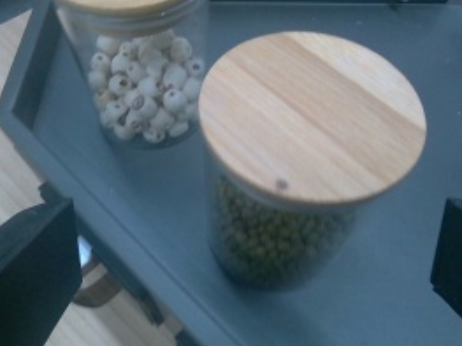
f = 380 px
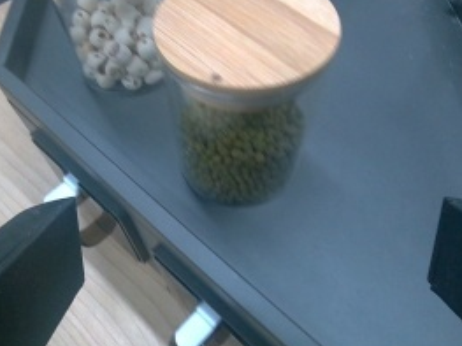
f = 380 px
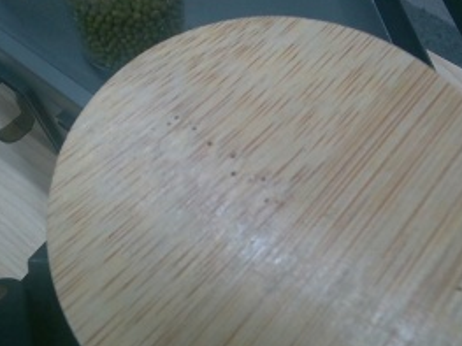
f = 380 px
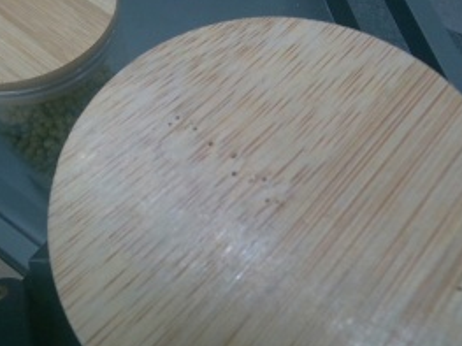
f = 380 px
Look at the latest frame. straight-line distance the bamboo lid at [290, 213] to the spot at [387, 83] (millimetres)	32
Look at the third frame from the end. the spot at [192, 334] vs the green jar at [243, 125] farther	spot at [192, 334]
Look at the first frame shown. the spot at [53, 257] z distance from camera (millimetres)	80
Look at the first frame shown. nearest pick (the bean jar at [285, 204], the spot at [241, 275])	bean jar at [285, 204]
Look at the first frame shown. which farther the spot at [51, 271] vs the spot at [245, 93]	spot at [245, 93]
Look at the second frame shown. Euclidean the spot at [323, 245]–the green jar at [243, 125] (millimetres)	72
